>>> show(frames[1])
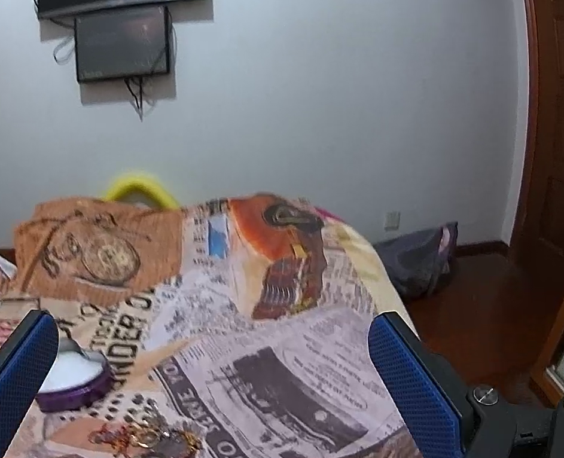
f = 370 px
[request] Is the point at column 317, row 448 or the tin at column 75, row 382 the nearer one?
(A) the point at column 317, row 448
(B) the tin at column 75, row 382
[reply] (A) the point at column 317, row 448
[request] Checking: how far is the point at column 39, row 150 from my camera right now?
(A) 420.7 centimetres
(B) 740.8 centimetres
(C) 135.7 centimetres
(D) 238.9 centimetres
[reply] (C) 135.7 centimetres
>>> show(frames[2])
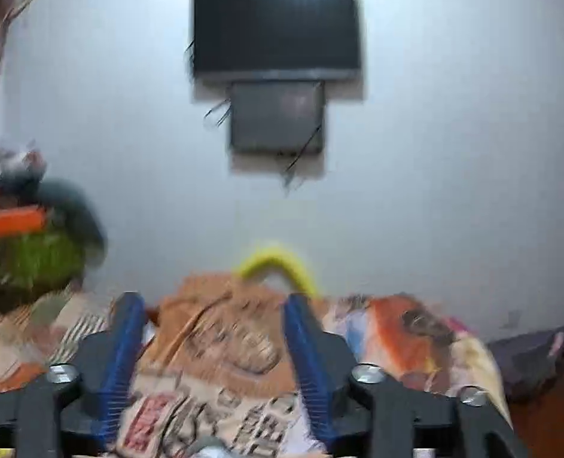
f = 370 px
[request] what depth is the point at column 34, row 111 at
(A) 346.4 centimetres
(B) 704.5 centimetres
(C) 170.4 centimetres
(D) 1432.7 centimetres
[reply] (C) 170.4 centimetres
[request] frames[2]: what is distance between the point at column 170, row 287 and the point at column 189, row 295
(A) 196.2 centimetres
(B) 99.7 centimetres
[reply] (B) 99.7 centimetres
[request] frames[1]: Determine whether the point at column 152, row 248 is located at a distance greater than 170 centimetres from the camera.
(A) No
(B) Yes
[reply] (A) No
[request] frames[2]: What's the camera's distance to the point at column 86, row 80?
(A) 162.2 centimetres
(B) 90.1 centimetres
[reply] (A) 162.2 centimetres
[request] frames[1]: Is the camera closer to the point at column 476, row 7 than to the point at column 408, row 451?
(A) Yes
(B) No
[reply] (B) No
